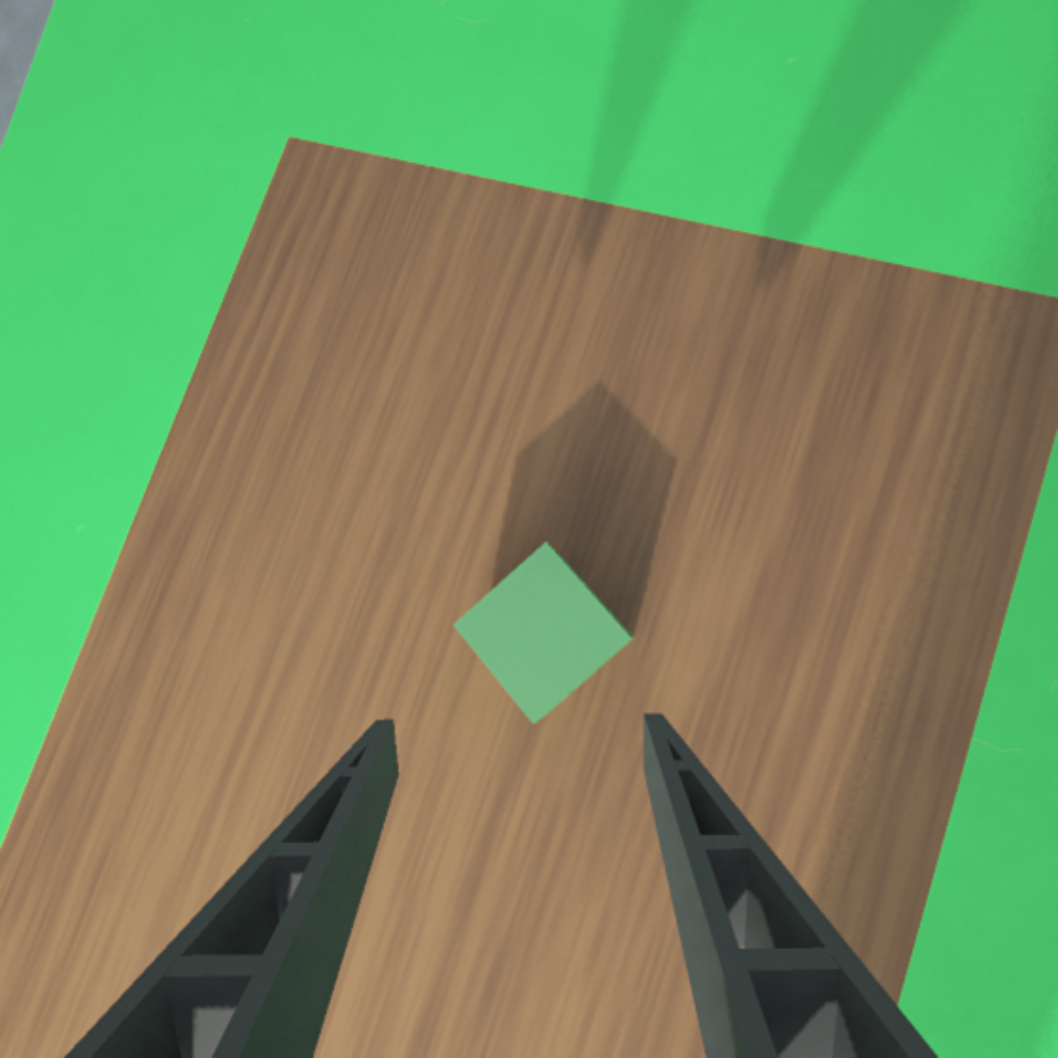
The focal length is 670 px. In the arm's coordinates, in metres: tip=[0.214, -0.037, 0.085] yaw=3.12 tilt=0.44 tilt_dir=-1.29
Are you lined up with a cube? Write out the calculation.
Cube: at (543, 631)
Going straight down, the gripper lands at: (569, 702)
Offset right in the image ≈ -0.004 m
Offset up in the image ≈ 0.030 m
Image right, in the arm's axes = (cos(yaw), sin(yaw)) = (cos(3.12), sin(3.12)) = (-1.000, 0.022)
Image up, in the arm's axes = (-sin(yaw), cos(yaw)) = (-0.022, -1.000)
Move = offset right * image right + offset up * image up = -0.004 * (-1.000, 0.022) + 0.030 * (-0.022, -1.000) = (0.003, -0.030) m
Target = tip + move = (0.214, -0.037) + (0.003, -0.030) = (0.217, -0.067) m
Distance to move = sqrt(0.003^2 + (-0.030)^2) = 0.030 m
Lined up (within 0.02 m)? 0.030 >= 0.02, so no
